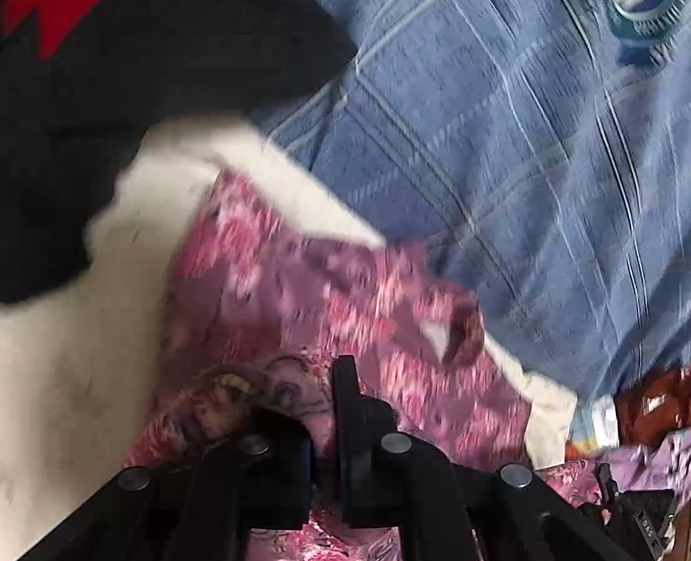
The depth of the blue plaid shirt @ (531, 107) is 230 mm.
The segment joining the blue plaid shirt @ (531, 107) and the surface at (248, 40) has a length of 193 mm.
The camera depth at the surface at (365, 516) is 72 mm.
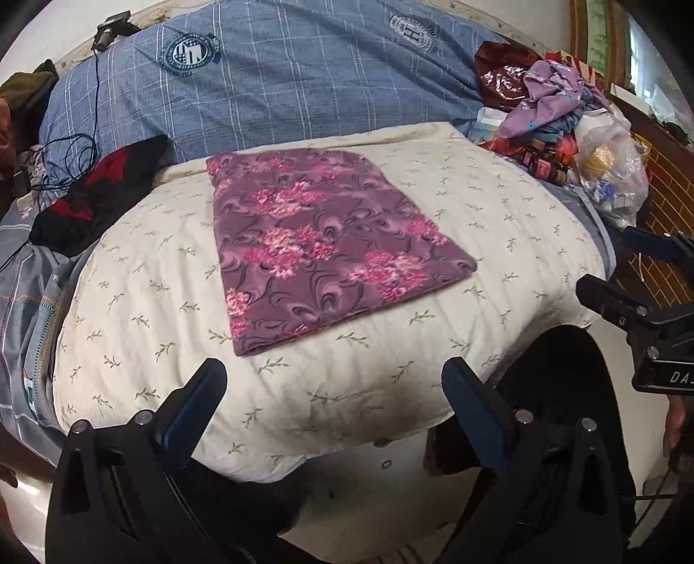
The depth of the cream leaf-print cushion @ (182, 304) is 241 mm.
The segment joining the surface at (392, 366) and the cream leaf-print cushion @ (182, 304) has a length of 212 mm.
The camera depth at the surface at (430, 69) is 510 mm.
